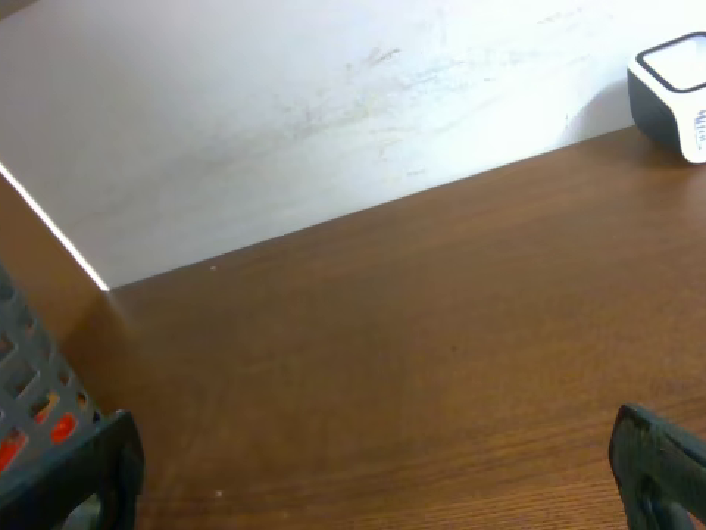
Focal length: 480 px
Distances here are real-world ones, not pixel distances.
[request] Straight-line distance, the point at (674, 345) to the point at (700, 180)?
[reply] 211 mm.
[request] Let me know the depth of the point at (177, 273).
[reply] 719 mm.
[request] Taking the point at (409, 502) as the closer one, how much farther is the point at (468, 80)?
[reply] 280 mm.
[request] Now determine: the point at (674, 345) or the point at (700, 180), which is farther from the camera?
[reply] The point at (700, 180).
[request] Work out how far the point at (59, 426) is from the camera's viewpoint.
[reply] 308 mm.
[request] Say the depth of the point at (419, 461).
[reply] 289 mm.
